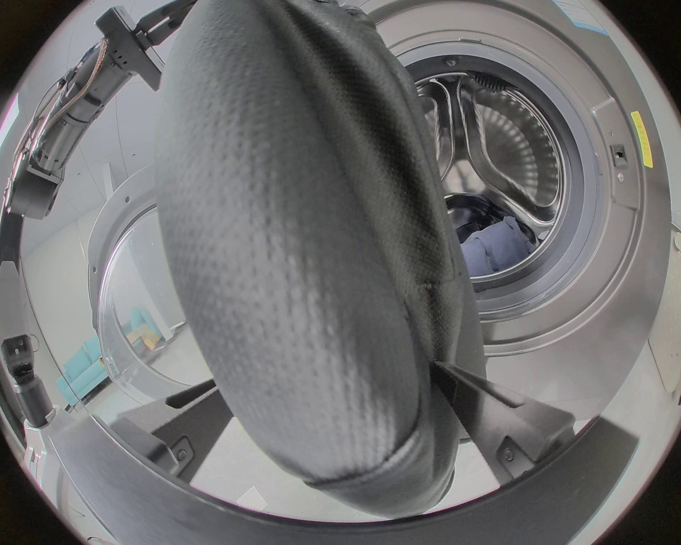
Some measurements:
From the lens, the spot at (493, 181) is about 0.317 m away.
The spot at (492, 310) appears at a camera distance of 0.189 m.
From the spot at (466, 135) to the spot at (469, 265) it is 0.295 m.
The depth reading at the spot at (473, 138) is 0.295 m.
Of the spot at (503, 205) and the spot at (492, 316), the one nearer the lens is the spot at (492, 316).
